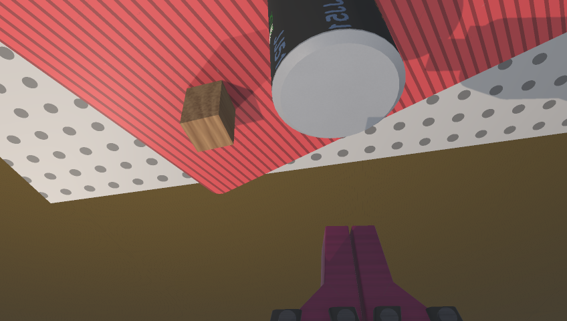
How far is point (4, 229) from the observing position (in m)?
1.654

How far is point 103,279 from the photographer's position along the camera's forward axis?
2.072 meters

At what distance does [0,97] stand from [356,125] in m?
0.311

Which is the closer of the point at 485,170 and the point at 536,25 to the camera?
the point at 536,25

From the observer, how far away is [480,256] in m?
2.090

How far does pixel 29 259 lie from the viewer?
1.864 m

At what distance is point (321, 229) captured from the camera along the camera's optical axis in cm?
179.0

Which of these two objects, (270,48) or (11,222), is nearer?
(270,48)

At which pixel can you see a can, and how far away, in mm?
[332,65], 170 mm

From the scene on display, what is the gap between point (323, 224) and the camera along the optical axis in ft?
5.758

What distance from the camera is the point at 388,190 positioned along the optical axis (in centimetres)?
158.1

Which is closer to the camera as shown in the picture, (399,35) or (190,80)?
(399,35)

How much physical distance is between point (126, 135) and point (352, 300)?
318mm

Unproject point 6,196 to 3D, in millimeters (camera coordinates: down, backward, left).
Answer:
(145, -1485, 1101)

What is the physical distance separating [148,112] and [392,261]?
1.988 m

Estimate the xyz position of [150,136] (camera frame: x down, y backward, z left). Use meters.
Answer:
(-0.024, -0.364, 0.130)

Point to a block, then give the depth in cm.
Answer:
(208,116), 29.1 cm

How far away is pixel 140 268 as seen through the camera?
1.998 meters

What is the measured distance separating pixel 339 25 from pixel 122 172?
1.045ft
